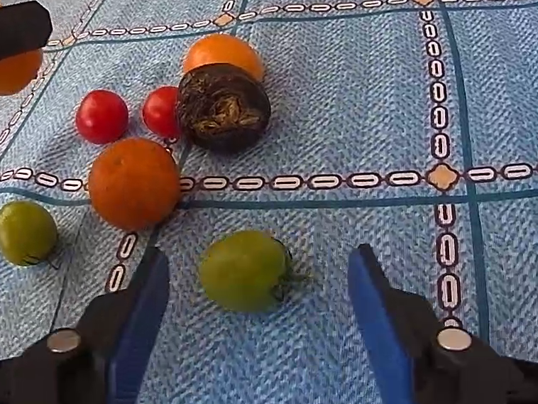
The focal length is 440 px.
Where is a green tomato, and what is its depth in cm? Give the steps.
Pixel: (245, 266)
Endpoints: (203, 257), (281, 281)
Size in the image = √((281 - 203)² + (281 - 257)²) = 82 px
Actual size ≈ 2.7 cm
Distance = focal length × actual size / size in the image = 440 × 2.7 / 82 = 14.5 cm
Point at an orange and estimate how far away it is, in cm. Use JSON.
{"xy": [4, 77], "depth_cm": 14.5}
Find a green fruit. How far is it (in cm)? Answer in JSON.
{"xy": [23, 225], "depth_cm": 16.9}
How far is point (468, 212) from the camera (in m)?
0.149
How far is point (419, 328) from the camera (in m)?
0.078
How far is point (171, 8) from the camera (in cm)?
30.6
